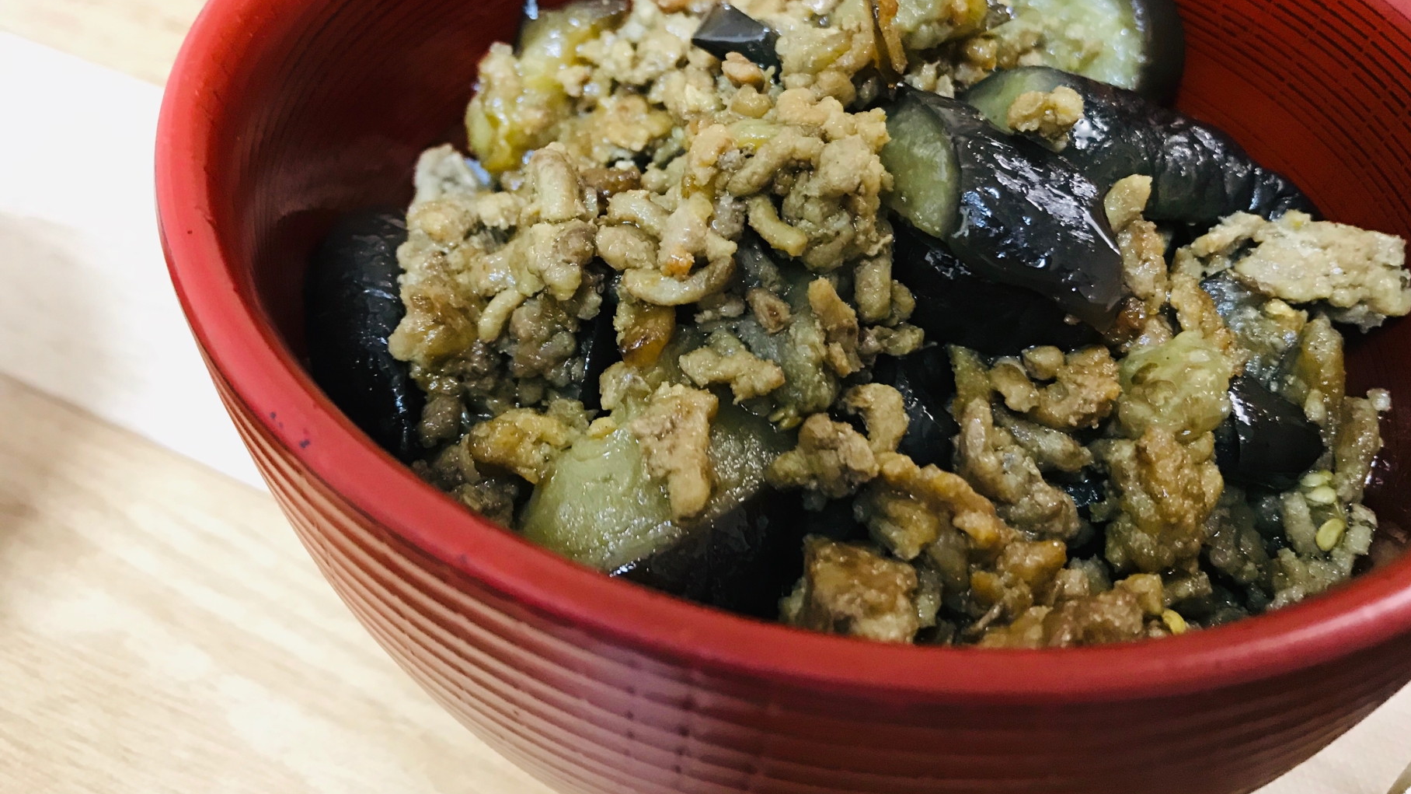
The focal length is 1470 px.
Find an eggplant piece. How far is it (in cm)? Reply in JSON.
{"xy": [1148, 148], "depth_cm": 14.7}
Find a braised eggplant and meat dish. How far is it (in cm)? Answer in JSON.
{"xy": [872, 297], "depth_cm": 13.2}
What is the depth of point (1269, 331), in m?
0.147
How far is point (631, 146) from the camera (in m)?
0.150
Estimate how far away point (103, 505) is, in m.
0.158
